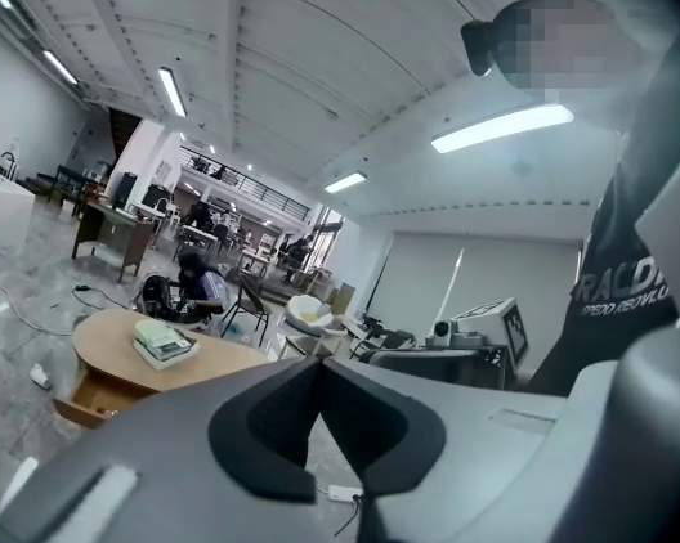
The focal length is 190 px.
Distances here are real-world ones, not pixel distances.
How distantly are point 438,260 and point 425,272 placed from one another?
0.326m

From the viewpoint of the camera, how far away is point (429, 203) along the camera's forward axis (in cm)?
337.4

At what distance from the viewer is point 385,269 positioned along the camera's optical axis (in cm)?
450.6

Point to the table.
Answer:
[112,346]

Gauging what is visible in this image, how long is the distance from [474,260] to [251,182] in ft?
19.512

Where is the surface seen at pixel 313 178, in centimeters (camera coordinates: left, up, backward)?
(56.8, 211.4, -407.9)

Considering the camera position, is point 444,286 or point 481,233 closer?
point 481,233

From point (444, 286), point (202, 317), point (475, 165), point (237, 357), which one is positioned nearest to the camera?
point (237, 357)

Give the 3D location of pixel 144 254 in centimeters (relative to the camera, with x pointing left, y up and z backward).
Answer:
(365.5, 29.6, -261.1)

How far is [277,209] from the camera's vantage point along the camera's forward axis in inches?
212.60

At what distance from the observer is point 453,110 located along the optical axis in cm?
136.0

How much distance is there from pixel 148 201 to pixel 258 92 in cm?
354.8

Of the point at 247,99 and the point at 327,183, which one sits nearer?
the point at 247,99

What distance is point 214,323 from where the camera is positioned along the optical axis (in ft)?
6.478

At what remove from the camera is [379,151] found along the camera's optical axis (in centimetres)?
247.5

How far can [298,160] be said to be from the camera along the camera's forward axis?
355.8 cm

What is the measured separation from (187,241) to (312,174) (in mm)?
3169

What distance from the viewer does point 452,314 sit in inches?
116.64
